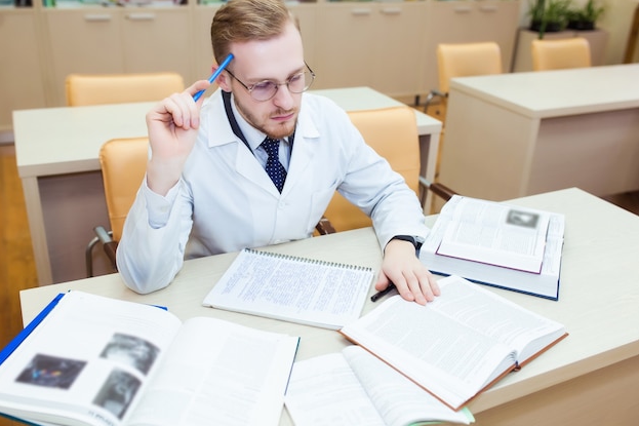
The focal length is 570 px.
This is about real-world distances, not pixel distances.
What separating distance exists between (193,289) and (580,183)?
2.25 meters

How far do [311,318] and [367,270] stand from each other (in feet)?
0.71

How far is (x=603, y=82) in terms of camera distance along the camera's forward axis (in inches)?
113

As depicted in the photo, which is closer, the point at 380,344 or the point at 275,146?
the point at 380,344

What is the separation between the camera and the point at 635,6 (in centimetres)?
498

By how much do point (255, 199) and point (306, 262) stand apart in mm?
233

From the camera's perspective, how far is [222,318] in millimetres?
1010

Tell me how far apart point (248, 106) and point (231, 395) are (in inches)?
26.8

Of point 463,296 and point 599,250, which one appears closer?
point 463,296

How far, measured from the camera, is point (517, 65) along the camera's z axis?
204 inches

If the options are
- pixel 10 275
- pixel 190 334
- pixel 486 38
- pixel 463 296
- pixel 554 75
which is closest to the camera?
pixel 190 334

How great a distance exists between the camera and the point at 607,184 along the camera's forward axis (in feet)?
9.40

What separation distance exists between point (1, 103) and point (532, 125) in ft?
10.7

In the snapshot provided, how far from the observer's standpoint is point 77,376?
0.76m

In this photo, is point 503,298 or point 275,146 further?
point 275,146

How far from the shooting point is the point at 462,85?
2731 mm

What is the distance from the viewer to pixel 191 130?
1121 mm

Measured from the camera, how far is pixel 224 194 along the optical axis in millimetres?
1326

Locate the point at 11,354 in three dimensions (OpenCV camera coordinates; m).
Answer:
(-0.44, 0.20, 0.81)

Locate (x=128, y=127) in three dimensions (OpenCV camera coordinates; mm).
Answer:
(-658, -294, 1968)

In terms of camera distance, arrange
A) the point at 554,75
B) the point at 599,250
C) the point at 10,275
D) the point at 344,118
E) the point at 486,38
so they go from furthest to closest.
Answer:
the point at 486,38 → the point at 554,75 → the point at 10,275 → the point at 344,118 → the point at 599,250

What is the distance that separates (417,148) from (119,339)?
1219mm

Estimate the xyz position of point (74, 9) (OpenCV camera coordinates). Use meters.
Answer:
(-1.57, -1.30, 3.66)
